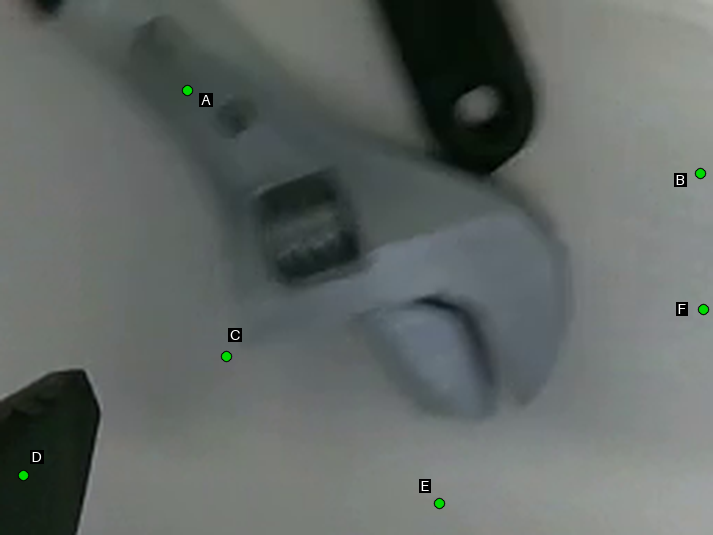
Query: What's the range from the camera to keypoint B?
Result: About 0.218 m from the camera.
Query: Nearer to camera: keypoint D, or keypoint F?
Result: It's keypoint D.
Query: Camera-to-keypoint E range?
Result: Around 0.250 m.
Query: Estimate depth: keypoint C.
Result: Approximately 0.245 m.
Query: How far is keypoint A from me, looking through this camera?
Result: 0.217 m.
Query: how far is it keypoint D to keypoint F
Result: Best guess: 0.151 m.
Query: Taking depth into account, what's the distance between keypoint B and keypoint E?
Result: That's roughly 0.094 m.
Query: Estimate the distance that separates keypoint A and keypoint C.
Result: Straight line: 0.061 m.
